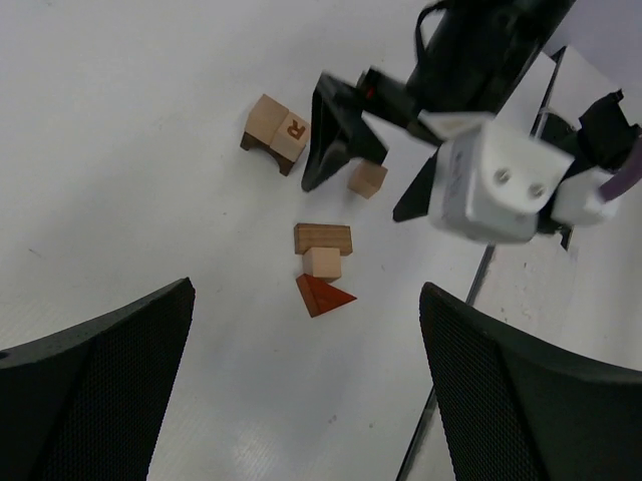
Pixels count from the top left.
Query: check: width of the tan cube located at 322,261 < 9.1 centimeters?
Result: Yes.
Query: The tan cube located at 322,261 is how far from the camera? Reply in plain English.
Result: From the lens, the tan cube located at 322,261 is about 380 millimeters away.
